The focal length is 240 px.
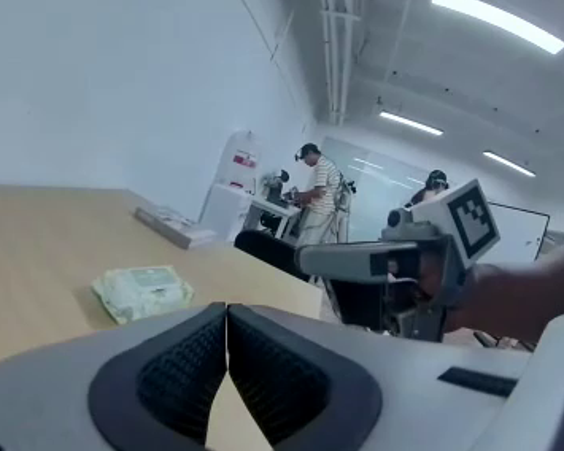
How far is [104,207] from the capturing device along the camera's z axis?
0.711 meters

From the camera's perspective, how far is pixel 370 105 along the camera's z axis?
457.7 cm

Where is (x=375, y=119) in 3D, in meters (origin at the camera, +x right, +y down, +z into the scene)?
(1.992, -2.077, 4.616)

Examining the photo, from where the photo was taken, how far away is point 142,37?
70.1 cm

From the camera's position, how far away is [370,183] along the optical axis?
15.834 ft

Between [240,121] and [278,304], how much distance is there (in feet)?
5.479

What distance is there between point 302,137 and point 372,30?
7.045 feet

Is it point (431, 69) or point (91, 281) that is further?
point (431, 69)

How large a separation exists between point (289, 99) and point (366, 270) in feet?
10.116

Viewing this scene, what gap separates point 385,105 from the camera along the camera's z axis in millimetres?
4322

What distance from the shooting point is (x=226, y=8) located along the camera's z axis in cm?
108.7

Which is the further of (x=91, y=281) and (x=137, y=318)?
(x=91, y=281)

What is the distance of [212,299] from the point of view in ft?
1.802

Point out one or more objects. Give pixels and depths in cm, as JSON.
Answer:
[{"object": "pack", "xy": [140, 294], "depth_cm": 35.6}]

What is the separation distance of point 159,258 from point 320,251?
0.540 m

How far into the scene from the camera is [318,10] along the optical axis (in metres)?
2.476

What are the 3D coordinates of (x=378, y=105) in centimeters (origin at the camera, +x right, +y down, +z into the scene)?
(189.2, -214.7, 412.5)

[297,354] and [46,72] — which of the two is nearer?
[297,354]
